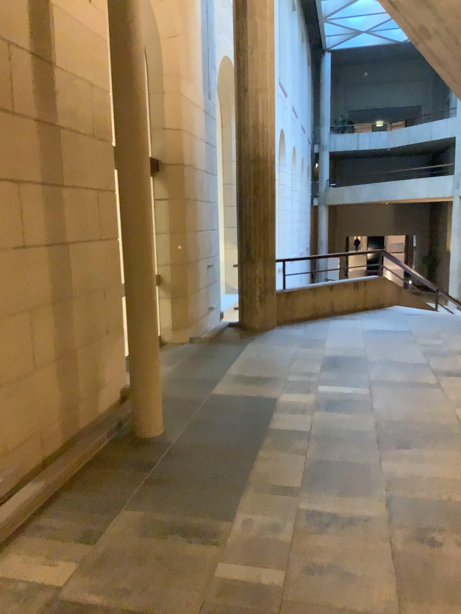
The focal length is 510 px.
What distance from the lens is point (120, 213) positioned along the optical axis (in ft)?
11.2

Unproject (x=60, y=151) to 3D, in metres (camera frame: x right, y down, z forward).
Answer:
(-1.13, -1.00, 3.42)

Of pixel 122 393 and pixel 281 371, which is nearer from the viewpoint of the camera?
pixel 122 393

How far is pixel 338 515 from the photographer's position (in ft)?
8.48

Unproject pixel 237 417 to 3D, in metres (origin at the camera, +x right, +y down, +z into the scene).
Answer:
(0.06, 0.89, 3.90)

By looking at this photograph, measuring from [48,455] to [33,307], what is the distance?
979 mm

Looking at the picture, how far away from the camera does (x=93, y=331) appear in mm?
3938

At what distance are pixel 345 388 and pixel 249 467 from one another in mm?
1633

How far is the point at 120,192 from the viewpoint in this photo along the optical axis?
11.1 feet

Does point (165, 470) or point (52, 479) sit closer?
point (52, 479)

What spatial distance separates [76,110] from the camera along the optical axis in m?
3.69

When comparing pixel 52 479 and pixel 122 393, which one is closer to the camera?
pixel 52 479

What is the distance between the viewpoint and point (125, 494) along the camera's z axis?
9.29 feet

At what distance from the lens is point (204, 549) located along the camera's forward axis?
234 centimetres

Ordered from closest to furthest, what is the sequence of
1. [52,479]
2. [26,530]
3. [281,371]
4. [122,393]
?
[26,530], [52,479], [122,393], [281,371]

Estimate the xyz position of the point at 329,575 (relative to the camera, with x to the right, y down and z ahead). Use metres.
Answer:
(0.42, 1.16, 2.16)

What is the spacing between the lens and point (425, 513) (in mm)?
2598

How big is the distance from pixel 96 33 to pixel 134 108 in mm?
1005

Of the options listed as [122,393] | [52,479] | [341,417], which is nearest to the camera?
[52,479]

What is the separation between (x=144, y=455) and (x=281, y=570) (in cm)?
136

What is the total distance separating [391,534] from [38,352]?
2251 millimetres

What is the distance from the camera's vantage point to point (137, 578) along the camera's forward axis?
2168mm

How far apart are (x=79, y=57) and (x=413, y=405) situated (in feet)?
11.9
